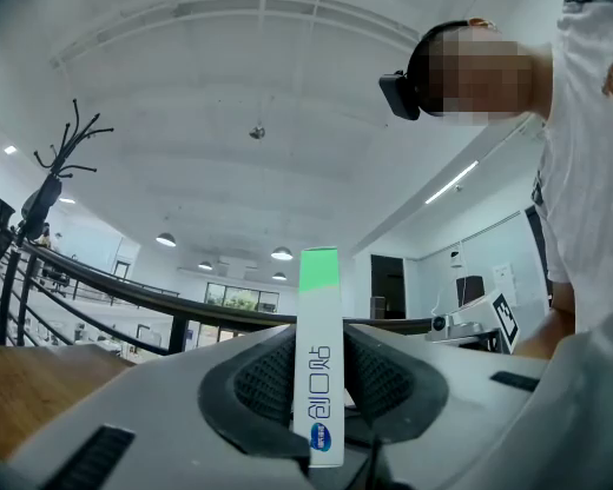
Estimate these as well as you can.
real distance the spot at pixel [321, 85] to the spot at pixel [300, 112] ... 0.6 m
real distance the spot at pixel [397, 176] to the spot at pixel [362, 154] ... 1.3 m
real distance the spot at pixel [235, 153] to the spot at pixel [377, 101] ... 2.9 m
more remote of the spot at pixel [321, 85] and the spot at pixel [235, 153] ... the spot at pixel [235, 153]
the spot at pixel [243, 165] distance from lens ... 3.7 m
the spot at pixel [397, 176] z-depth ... 2.2 m
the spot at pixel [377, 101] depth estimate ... 2.1 m
